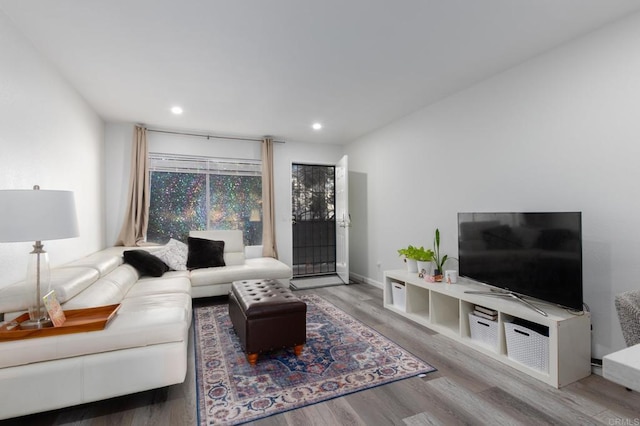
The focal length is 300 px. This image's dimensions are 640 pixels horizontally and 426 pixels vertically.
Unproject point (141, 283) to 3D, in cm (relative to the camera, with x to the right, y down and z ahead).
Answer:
(-192, 76, 326)

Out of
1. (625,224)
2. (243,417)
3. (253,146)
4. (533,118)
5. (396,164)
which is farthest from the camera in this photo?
(253,146)

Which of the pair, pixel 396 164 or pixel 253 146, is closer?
pixel 396 164

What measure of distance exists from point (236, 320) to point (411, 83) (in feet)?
9.57

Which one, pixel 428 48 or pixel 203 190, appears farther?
pixel 203 190

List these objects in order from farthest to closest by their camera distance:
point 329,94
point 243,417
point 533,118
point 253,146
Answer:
point 253,146, point 329,94, point 533,118, point 243,417

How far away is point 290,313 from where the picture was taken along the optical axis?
2455 millimetres

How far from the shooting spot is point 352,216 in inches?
222

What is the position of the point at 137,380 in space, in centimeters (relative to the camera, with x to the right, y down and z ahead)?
(-109, 100, 180)

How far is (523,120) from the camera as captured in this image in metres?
2.73

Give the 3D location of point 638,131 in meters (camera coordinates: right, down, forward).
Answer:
(2.15, -0.55, 2.04)

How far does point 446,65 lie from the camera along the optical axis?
2766mm

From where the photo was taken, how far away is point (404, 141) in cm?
423

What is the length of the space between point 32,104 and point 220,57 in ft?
5.01

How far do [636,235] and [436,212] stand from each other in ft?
5.88

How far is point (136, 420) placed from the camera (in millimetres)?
1726

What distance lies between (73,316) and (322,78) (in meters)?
2.81

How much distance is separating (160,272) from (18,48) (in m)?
2.43

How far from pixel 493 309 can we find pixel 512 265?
40 centimetres

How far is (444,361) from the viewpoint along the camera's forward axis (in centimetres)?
241

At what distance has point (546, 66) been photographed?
2555 millimetres

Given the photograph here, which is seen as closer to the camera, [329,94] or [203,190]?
[329,94]

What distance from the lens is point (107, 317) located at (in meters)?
1.93
